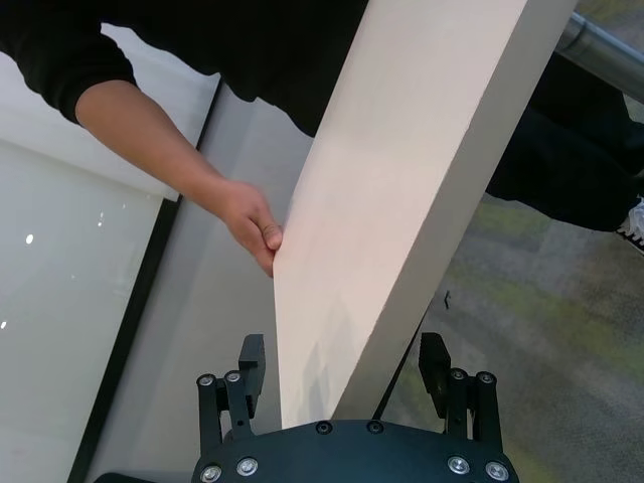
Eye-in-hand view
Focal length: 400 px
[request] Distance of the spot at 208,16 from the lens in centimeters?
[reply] about 50.0 centimeters
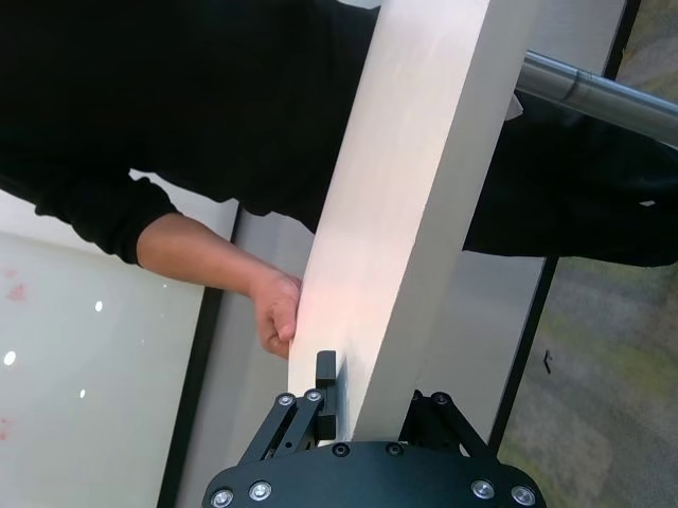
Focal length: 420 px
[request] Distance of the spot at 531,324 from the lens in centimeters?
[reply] about 133.6 centimeters
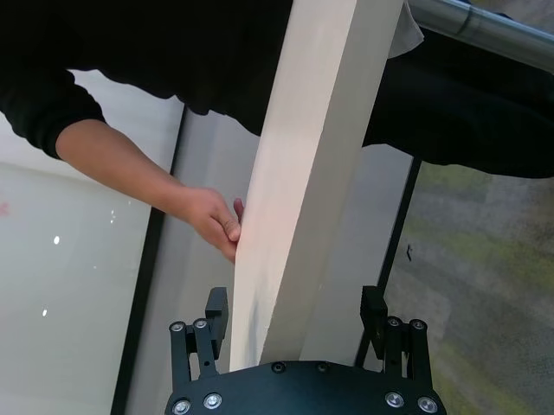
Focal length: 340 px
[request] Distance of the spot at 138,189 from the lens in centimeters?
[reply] about 47.8 centimeters
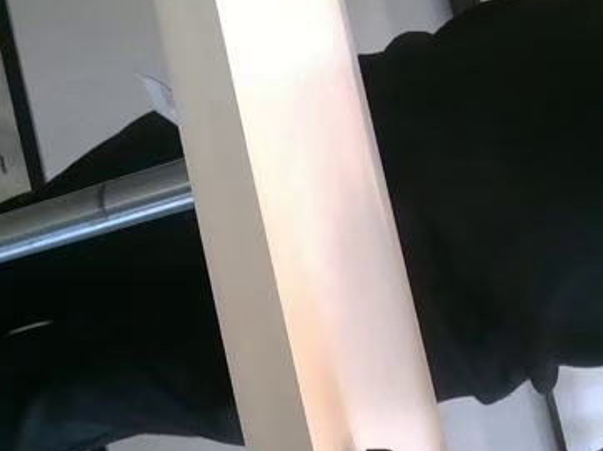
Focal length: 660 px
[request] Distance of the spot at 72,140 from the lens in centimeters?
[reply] about 152.3 centimeters
